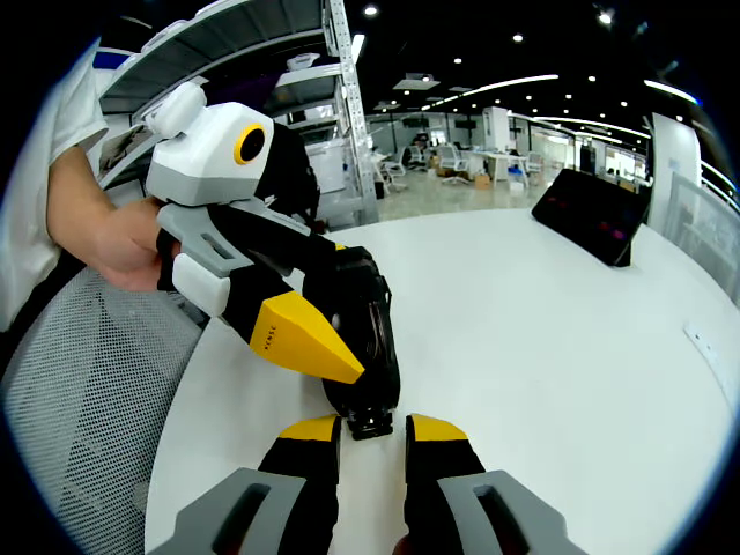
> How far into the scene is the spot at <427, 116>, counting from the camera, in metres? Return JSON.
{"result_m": 4.605}
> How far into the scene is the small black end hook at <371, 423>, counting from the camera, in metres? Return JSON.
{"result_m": 0.130}
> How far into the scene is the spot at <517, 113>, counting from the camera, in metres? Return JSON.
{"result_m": 3.777}
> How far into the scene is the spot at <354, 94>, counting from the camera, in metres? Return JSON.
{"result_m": 0.649}
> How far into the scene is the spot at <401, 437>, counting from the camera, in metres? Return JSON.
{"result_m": 0.138}
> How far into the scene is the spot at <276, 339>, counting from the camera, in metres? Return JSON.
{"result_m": 0.093}
